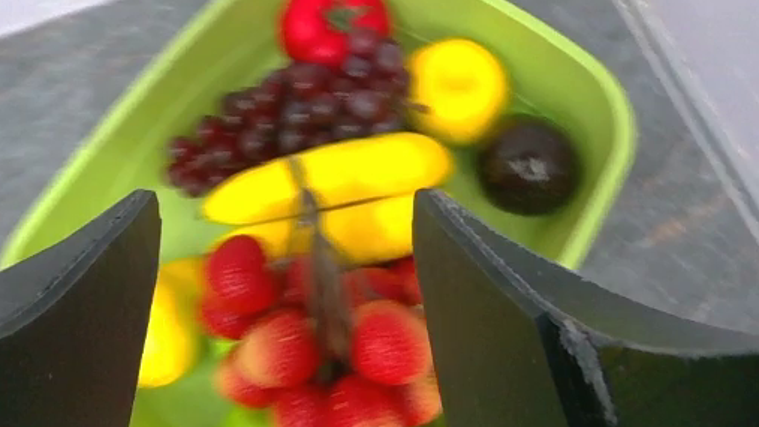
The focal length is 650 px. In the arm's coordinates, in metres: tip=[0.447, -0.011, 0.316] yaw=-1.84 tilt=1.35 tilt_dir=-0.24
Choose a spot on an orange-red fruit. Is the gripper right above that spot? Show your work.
Orange-red fruit: at (389, 331)
Going straight down, the gripper lands at: (349, 326)
Offset right in the picture ≈ 0.018 m
Offset up in the picture ≈ -0.004 m
Picture right, in the arm's axes = (cos(yaw), sin(yaw)) = (cos(-1.84), sin(-1.84)) = (-0.266, -0.964)
Picture up, in the arm's axes = (-sin(yaw), cos(yaw)) = (0.964, -0.266)
Move = offset right × picture right + offset up × picture up = 0.018 × (-0.266, -0.964) + (-0.004) × (0.964, -0.266) = (-0.009, -0.016) m
Goal = tip + move = (0.447, -0.011) + (-0.009, -0.016) = (0.438, -0.027) m
Length of the move = √((-0.009)² + (-0.016)²) = 0.018 m
Lined up (within 0.02 m)? 0.018 < 0.02, so yes
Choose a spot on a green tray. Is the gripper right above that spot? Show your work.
Green tray: at (222, 51)
Going straight down, the gripper lands at: (349, 326)
Offset right in the picture ≈ -0.091 m
Offset up in the picture ≈ 0.209 m
Picture right, in the arm's axes = (cos(yaw), sin(yaw)) = (cos(-1.84), sin(-1.84)) = (-0.266, -0.964)
Picture up, in the arm's axes = (-sin(yaw), cos(yaw)) = (0.964, -0.266)
Move = offset right × picture right + offset up × picture up = -0.091 × (-0.266, -0.964) + 0.209 × (0.964, -0.266) = (0.226, 0.032) m
Goal = tip + move = (0.447, -0.011) + (0.226, 0.032) = (0.673, 0.021) m
Length of the move = √(0.226² + 0.032²) = 0.228 m
Lined up (within 0.02 m)? 0.228 ≥ 0.02, so no
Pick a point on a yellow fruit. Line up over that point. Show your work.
Yellow fruit: at (460, 84)
Going straight down, the gripper lands at: (349, 326)
Offset right in the picture ≈ 0.072 m
Offset up in the picture ≈ 0.162 m
Picture right, in the arm's axes = (cos(yaw), sin(yaw)) = (cos(-1.84), sin(-1.84)) = (-0.266, -0.964)
Picture up, in the arm's axes = (-sin(yaw), cos(yaw)) = (0.964, -0.266)
Move = offset right × picture right + offset up × picture up = 0.072 × (-0.266, -0.964) + 0.162 × (0.964, -0.266) = (0.137, -0.113) m
Goal = tip + move = (0.447, -0.011) + (0.137, -0.113) = (0.584, -0.124) m
Length of the move = √(0.137² + (-0.113)²) = 0.178 m
Already lined up (within 0.02 m)? 0.178 ≥ 0.02, so no
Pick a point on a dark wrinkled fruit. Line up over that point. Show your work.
Dark wrinkled fruit: at (526, 162)
Going straight down, the gripper lands at: (349, 326)
Offset right in the picture ≈ 0.105 m
Offset up in the picture ≈ 0.105 m
Picture right, in the arm's axes = (cos(yaw), sin(yaw)) = (cos(-1.84), sin(-1.84)) = (-0.266, -0.964)
Picture up, in the arm's axes = (-sin(yaw), cos(yaw)) = (0.964, -0.266)
Move = offset right × picture right + offset up × picture up = 0.105 × (-0.266, -0.964) + 0.105 × (0.964, -0.266) = (0.073, -0.129) m
Goal = tip + move = (0.447, -0.011) + (0.073, -0.129) = (0.520, -0.140) m
Length of the move = √(0.073² + (-0.129)²) = 0.148 m
Already lined up (within 0.02 m)? 0.148 ≥ 0.02, so no
